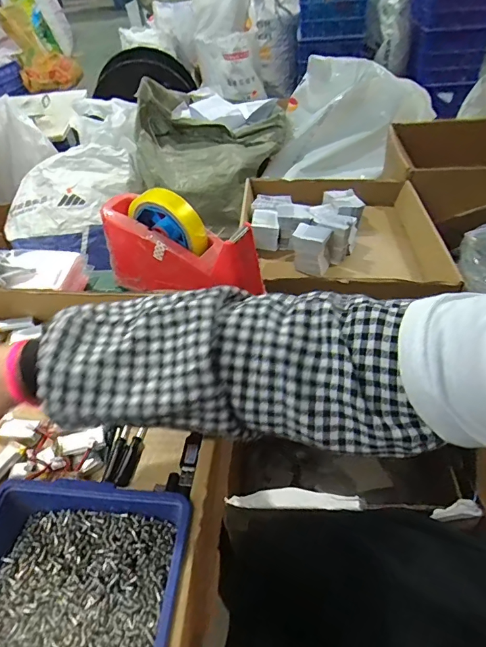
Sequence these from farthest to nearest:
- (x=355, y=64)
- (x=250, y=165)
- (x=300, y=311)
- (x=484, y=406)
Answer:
(x=250, y=165), (x=355, y=64), (x=300, y=311), (x=484, y=406)

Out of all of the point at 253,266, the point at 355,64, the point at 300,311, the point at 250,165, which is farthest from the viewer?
the point at 250,165

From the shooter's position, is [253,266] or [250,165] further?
[250,165]

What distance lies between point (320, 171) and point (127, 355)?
4.075 feet

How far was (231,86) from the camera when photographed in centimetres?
247.7

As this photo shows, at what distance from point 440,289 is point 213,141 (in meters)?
0.958

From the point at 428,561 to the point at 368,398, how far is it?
31.4cm

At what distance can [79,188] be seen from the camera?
1.209 meters

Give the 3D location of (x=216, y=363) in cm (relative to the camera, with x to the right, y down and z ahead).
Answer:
(-1.8, 2.7, 28.8)

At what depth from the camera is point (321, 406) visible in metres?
0.273

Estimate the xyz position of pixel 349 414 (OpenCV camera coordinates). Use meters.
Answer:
(0.065, 0.056, 0.264)

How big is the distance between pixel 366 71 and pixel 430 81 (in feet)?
4.657

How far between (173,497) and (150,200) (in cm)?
31.7

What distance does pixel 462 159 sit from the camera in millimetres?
1255

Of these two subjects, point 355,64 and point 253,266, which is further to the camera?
point 355,64

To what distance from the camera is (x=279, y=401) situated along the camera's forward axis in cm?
28.1

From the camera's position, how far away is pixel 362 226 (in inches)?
36.42

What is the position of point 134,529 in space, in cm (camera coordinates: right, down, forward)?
(-7.6, 14.4, 30.1)

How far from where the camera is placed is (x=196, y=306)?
11.66 inches

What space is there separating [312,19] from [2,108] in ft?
5.712

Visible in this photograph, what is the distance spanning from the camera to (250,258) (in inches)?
18.38

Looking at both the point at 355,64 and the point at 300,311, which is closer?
the point at 300,311

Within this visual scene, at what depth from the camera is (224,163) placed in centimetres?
128.7
